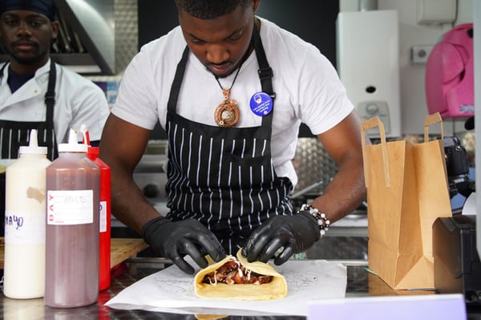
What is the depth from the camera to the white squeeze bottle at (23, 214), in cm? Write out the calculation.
Edge pixels: (32, 129), (24, 298)
Actual size parallel to the image plane ~ 35.0 cm
Size in pixels = sqrt((32 - 24)**2 + (298 - 129)**2) = 169 px
Focal length ~ 500 px
Distance = focal length * actual size / size in pixels = 500 * 35.0 / 169 = 103.6 cm
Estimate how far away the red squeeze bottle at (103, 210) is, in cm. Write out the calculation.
Edge pixels: (97, 147), (109, 286)
Actual size parallel to the image plane ~ 30.6 cm
Size in pixels = sqrt((109 - 97)**2 + (286 - 147)**2) = 140 px
Distance = focal length * actual size / size in pixels = 500 * 30.6 / 140 = 109.3 cm
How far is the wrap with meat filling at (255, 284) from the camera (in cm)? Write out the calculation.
Edge pixels: (193, 280), (287, 285)
Actual size parallel to the image plane ~ 21.2 cm
Size in pixels = sqrt((287 - 193)**2 + (285 - 280)**2) = 94 px
Distance = focal length * actual size / size in pixels = 500 * 21.2 / 94 = 112.8 cm
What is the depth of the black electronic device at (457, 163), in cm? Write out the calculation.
Edge pixels: (454, 136), (463, 196)
Actual size parallel to the image plane ~ 16.7 cm
Size in pixels = sqrt((463 - 454)**2 + (196 - 136)**2) = 61 px
Distance = focal length * actual size / size in pixels = 500 * 16.7 / 61 = 136.9 cm
